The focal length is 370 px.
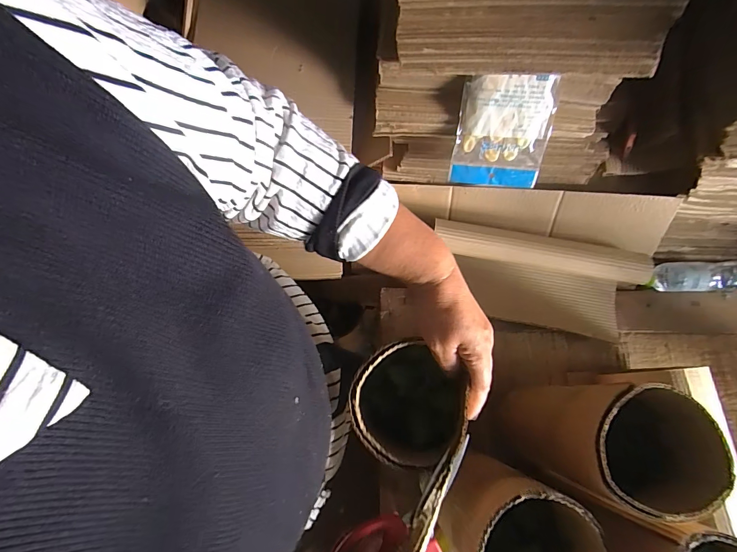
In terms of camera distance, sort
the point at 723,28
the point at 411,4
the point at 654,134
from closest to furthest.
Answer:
the point at 411,4 < the point at 723,28 < the point at 654,134

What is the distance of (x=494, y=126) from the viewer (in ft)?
1.806

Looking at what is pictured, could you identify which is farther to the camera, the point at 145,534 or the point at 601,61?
the point at 601,61

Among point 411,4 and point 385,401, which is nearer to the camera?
point 385,401

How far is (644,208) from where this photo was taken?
0.631 meters

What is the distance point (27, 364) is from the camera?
0.376ft

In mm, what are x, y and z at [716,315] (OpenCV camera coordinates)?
(665, 76, 701)

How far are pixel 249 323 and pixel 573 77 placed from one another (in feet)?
1.769

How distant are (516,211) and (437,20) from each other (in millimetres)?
351

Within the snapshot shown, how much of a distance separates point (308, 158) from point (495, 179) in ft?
1.327

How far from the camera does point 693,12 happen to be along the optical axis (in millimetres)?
510

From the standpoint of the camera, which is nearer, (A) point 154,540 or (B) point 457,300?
(A) point 154,540

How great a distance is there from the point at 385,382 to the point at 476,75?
0.427 metres

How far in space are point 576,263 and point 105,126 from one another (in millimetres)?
681

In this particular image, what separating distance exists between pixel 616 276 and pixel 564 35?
15.53 inches

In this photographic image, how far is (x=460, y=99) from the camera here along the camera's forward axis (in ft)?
1.812

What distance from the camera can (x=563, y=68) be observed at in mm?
482

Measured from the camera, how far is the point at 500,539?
37.6cm

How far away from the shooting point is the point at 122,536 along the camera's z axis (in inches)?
5.70

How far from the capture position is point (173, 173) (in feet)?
0.562

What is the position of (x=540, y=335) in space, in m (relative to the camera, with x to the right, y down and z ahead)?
(0.329, 0.113, 0.701)

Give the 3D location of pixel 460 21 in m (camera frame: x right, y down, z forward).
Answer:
(0.115, -0.318, 0.457)

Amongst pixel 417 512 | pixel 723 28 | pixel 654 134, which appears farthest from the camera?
pixel 654 134
